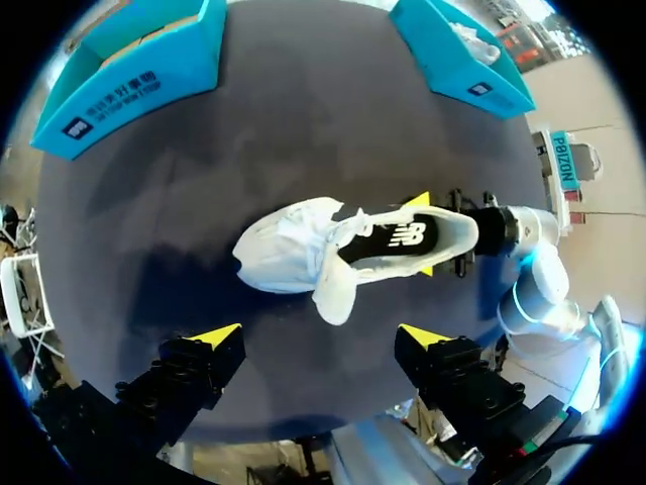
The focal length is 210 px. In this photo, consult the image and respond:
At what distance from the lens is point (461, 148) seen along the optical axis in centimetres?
33.8

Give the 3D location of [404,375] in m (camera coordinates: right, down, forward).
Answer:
(0.161, 0.248, 0.339)

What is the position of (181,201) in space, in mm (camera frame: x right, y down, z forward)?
(-191, -62, 240)

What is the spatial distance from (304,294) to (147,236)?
9.64 inches

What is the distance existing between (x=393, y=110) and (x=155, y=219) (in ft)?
1.352

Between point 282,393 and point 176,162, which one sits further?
point 282,393

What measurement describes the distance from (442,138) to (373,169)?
0.183 metres

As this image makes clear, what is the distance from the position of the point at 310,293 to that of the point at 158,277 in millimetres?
223

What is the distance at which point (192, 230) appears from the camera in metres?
0.248

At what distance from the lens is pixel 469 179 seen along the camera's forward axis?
1.136 ft

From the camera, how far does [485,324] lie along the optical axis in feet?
1.281

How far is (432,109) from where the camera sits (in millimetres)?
317

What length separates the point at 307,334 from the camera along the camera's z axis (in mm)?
291

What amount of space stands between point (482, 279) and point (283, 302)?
1.382 feet

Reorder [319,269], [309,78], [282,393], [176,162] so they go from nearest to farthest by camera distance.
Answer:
[319,269] → [176,162] → [309,78] → [282,393]

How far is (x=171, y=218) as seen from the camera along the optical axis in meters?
0.239

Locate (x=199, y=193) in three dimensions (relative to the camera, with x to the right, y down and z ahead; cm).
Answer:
(-16.3, -7.2, 24.6)

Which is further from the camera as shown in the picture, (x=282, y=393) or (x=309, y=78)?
(x=282, y=393)

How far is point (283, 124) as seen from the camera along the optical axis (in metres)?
0.263

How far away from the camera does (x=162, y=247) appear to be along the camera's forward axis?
238mm

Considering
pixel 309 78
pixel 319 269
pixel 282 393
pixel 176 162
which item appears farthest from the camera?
pixel 282 393

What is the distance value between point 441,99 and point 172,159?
517 millimetres
